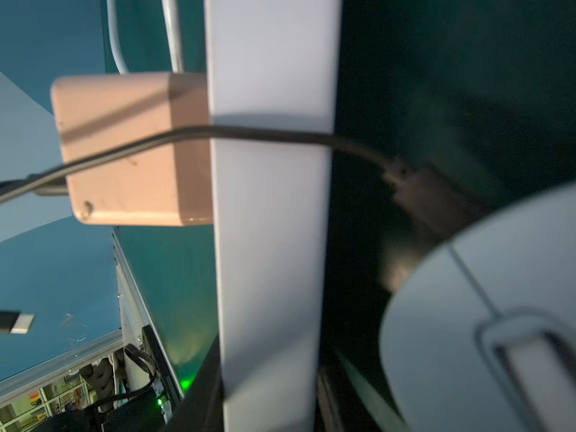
> Could you check if the white power strip near 271,187 is closer to the camera than 7cm?
Yes
> Less than 20cm between the lens and the point at 4,227?
No
> What's the depth to the point at 395,79? (Unit: cm) Number only.
6.6
> For this image, determine the depth of the point at 93,129. (Unit: cm) Number only.
6.2
> Work out how far the point at 129,313 is from the camera's viewpoint. (Unit: cm) Number only.
42.1
> Along the viewing direction, how far away is the point at 94,32? (Unit: cm) Number only.
28.0
